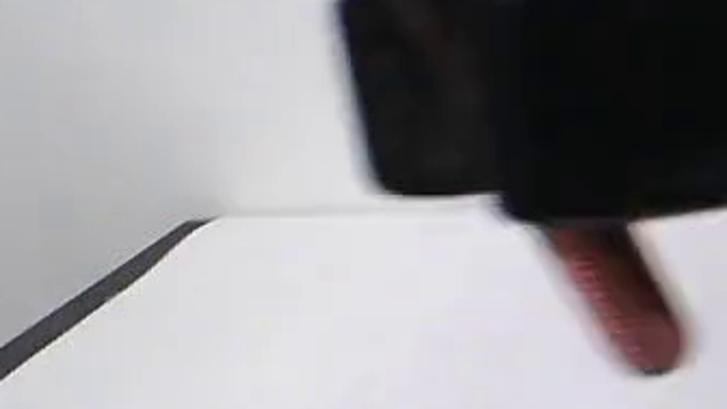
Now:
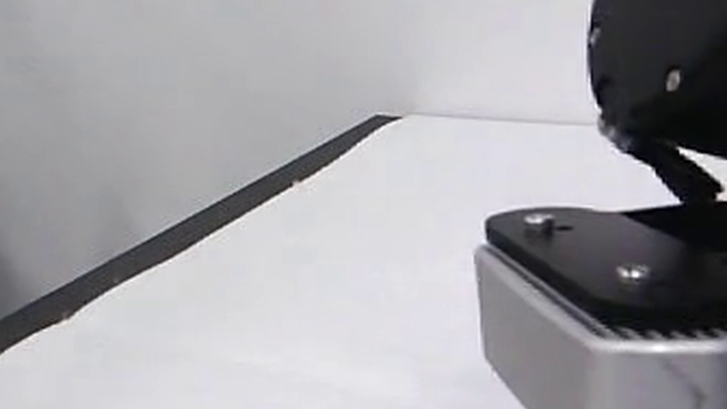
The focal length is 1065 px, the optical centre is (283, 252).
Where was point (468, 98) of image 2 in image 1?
[274, 193]
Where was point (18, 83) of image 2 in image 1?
out of view
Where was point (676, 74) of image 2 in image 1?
moved
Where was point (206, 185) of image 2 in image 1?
[33, 302]
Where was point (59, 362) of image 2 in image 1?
out of view
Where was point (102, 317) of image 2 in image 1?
out of view
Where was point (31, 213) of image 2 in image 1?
out of view
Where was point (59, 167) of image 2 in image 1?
out of view
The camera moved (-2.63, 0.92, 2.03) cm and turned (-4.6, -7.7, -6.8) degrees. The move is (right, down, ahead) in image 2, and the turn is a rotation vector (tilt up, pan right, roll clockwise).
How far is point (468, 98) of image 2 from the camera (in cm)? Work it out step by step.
Match in image 1: (274, 193)
Lens distortion: small
With the camera's turn undone = (274, 193) rotated by (4.6, 7.7, 6.8) degrees = (430, 114)
Parallax in x = 430 - 468 = -38 px
Pixels from centre = 430 - 283 = 147 px
Depth = (focal length * move right - pixels from centre * move ahead) / parallax = (1065 * (-2.63) - 147 * 2.03) / (-38) = (-2800.95 - 298.41) / (-38) = -3099.36 / (-38) = 81.6 cm
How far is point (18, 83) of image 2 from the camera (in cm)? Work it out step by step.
Match in image 1: out of view, so can't triangulate
Depth: about 112.6 cm
